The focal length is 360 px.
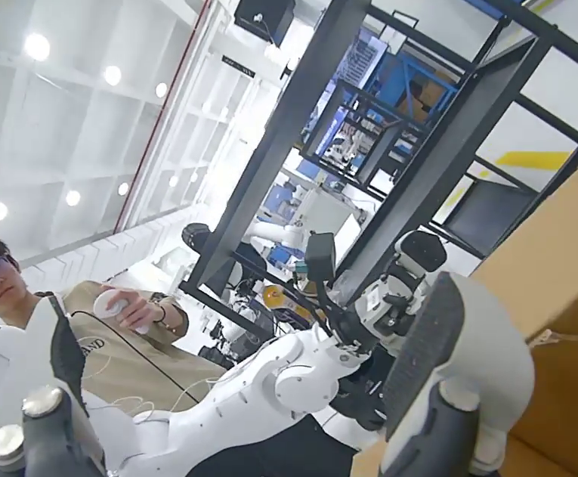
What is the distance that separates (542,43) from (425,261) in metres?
0.476

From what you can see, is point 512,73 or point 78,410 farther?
point 512,73

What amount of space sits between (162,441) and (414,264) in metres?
0.452

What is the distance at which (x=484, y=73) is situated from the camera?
2.938 ft

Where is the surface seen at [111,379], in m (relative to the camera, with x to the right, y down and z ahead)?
(-0.401, 0.326, 0.780)

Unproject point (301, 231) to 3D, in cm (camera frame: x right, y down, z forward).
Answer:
(4.7, -0.3, 168.4)

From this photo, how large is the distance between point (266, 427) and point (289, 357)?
113mm

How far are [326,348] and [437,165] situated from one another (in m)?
0.513

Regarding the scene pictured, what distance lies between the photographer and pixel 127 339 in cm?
88.7

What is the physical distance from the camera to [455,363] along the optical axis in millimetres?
81

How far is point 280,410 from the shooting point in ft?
1.621

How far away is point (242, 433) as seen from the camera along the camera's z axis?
50.7 centimetres

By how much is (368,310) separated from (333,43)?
0.603 m

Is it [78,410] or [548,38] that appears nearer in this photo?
[78,410]

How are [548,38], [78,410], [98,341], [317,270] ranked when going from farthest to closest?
[98,341]
[548,38]
[317,270]
[78,410]

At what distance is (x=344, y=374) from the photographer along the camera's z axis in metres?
0.454

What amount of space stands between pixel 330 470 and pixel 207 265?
0.526 metres

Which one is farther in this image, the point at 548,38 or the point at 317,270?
the point at 548,38

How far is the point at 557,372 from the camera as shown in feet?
0.843

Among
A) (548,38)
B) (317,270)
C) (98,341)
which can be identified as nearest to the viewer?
(317,270)

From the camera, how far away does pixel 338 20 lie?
2.322 ft

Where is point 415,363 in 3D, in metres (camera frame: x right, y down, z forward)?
(0.031, 0.033, 0.094)

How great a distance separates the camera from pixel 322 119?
1551 millimetres
